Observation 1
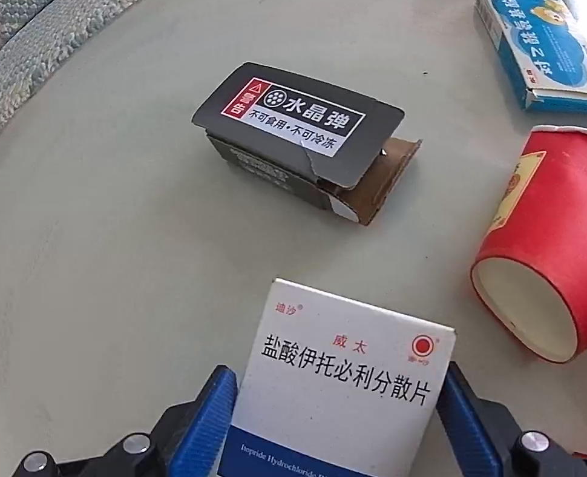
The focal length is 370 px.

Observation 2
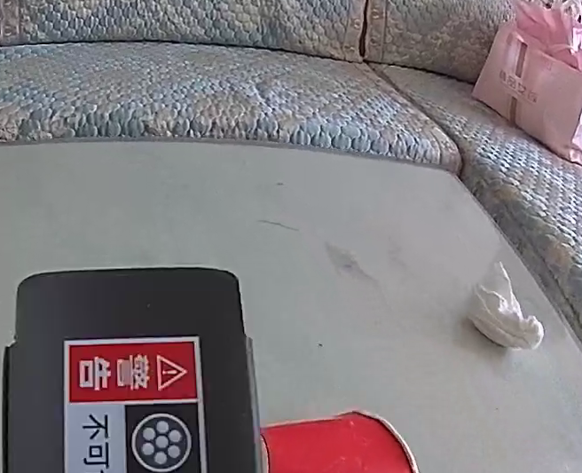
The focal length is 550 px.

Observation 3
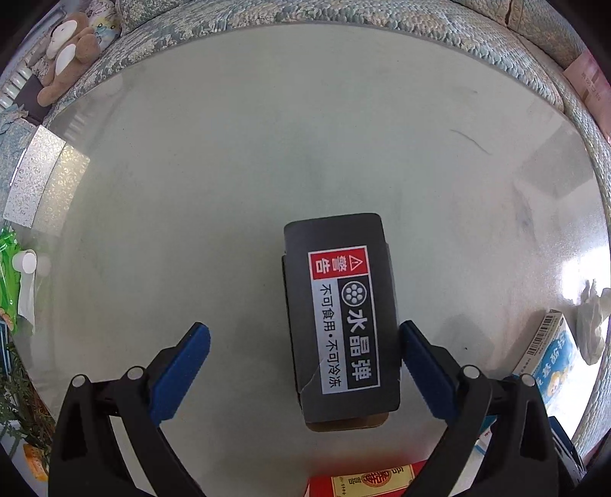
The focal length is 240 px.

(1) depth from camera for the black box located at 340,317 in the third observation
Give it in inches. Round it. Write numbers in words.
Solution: Four inches
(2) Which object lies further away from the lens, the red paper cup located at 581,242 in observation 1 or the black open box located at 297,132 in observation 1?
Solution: The black open box
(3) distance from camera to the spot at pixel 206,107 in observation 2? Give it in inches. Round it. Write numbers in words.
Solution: Thirty-six inches
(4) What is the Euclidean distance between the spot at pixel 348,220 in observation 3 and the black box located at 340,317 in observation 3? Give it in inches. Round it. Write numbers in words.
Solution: Two inches
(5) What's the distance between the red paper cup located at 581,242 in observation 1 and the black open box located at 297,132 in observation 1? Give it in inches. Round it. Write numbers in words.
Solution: Five inches
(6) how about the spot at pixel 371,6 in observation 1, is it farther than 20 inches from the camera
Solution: No
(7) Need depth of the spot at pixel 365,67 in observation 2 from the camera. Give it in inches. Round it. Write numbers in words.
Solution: Fifty-six inches
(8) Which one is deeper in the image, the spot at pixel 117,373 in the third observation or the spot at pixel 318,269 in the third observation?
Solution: The spot at pixel 117,373 in the third observation
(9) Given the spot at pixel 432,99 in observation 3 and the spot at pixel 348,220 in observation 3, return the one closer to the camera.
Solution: The spot at pixel 348,220 in observation 3
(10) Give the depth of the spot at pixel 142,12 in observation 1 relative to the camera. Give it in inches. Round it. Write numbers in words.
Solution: Thirteen inches
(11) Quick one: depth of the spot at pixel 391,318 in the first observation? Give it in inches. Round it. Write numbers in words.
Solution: Four inches
